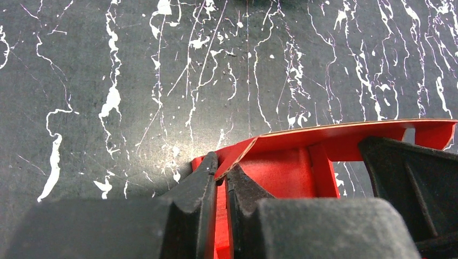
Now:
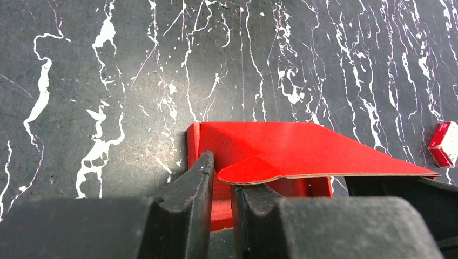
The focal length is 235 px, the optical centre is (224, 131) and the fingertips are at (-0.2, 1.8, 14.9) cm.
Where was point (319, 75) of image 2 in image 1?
[334, 117]
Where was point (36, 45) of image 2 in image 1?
[48, 122]
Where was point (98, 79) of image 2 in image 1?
[104, 149]
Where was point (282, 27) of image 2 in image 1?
[294, 68]
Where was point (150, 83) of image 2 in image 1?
[154, 147]
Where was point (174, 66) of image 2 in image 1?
[177, 126]
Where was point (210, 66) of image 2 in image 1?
[215, 122]
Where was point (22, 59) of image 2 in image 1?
[36, 138]
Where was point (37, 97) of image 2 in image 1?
[49, 173]
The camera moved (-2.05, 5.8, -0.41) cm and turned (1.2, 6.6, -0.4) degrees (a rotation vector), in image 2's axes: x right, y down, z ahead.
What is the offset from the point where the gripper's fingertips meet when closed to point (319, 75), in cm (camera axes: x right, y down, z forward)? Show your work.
Match in image 1: (334, 117)
Lens distortion: small
With the camera's turn undone = (334, 117) rotated by (-1.2, -6.6, 0.4) degrees = (303, 123)
Parallax in y = 123 − 75 = 48 px
Pixels from centre = 123 − 131 = -8 px
Depth = (focal length × move down − pixels from centre × move ahead) / parallax = (235 × 5.8 − (-8) × (-0.41)) / 48 = (1363 − 3.28) / 48 = 1359.72 / 48 = 28.3 cm
Right of the camera = (x − centre x) × depth / focal length = (319 − 224) × 28.3 / 235 = 11.4 cm
Down from the camera = (y − centre y) × depth / focal length = (75 − 131) × 28.3 / 235 = -6.7 cm
From the fingertips = (right, down, depth) − fingertips = (11.4, -6.7, 28.3) − (-0.2, 1.8, 14.9) = (11.6, -8.5, 13.4) cm
Is that point where the fingertips would close? no
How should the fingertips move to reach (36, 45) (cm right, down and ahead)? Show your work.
Match in image 1: (48, 122)
Lens distortion: small
With the camera's turn undone = (48, 122) rotated by (-1.2, -6.6, 0.4) degrees = (2, 125)
Parallax in y = 125 − 45 = 80 px
Pixels from centre = 125 − 131 = -6 px
Depth = (focal length × move down − pixels from centre × move ahead) / parallax = (235 × 5.8 − (-6) × (-0.41)) / 80 = (1363 − 2.46) / 80 = 1360.54 / 80 = 17.0 cm
Right of the camera ≈ -13.9 cm
Down from the camera ≈ -6.4 cm
From the fingertips = (right, down, depth) − fingertips = (-13.9, -6.4, 17.0) − (-0.2, 1.8, 14.9) = (-13.7, -8.2, 2.1) cm
Is that point where the fingertips would close? no
